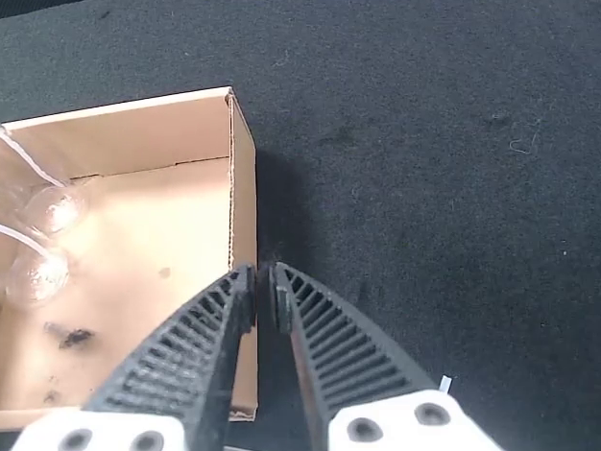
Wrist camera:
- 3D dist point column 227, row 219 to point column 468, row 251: 126mm
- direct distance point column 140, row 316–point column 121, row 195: 79mm
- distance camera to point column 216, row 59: 302mm
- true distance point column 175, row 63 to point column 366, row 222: 186mm
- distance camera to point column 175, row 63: 309mm
